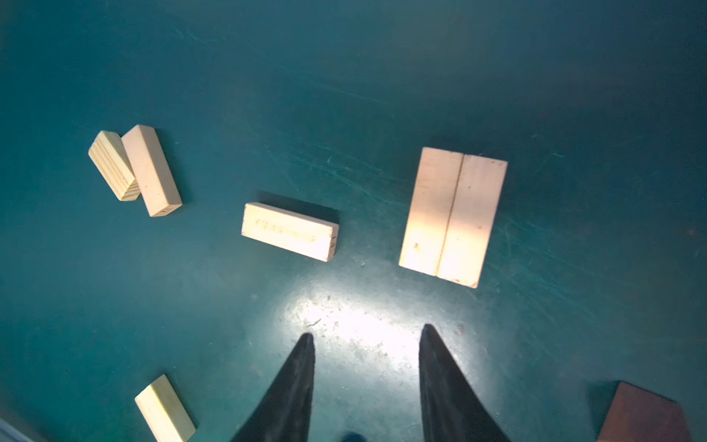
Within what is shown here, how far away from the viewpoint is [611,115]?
0.143 meters

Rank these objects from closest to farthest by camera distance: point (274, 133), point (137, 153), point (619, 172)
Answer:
point (619, 172) → point (274, 133) → point (137, 153)

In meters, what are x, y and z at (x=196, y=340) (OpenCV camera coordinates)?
(-0.149, 0.121, 0.232)

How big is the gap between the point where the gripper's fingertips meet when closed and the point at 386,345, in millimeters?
105

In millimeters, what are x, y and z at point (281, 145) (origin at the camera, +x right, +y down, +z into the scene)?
(-59, -44, 198)

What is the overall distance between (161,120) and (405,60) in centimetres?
22.4

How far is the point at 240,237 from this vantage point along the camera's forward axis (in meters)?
0.213

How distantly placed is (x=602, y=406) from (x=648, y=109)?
0.166 m

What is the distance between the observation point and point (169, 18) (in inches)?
8.69

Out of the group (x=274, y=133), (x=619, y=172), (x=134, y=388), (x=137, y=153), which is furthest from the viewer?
(x=134, y=388)

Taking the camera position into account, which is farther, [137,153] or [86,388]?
[86,388]

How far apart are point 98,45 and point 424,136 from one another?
329 mm

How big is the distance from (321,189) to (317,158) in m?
0.022

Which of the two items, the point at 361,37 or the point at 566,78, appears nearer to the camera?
the point at 566,78

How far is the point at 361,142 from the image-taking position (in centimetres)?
18.2

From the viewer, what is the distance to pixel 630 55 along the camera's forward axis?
0.139 m

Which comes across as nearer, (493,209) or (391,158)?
(493,209)

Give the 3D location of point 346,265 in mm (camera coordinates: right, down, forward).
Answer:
(-7, 44, 190)

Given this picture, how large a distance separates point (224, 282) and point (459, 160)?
0.699ft

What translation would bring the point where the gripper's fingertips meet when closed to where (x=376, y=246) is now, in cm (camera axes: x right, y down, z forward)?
(1.7, -2.1, 8.8)

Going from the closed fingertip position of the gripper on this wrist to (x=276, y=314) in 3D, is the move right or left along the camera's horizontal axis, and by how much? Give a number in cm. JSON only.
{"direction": "left", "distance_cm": 6.5}

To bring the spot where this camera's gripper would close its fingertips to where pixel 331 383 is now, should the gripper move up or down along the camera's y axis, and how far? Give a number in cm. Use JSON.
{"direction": "down", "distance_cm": 8.4}

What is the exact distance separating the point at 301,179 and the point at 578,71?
18.9 cm

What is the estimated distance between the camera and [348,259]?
0.189 m

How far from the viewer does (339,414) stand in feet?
0.646

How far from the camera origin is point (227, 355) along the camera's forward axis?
0.223 meters

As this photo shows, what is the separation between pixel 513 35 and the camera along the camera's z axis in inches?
6.02
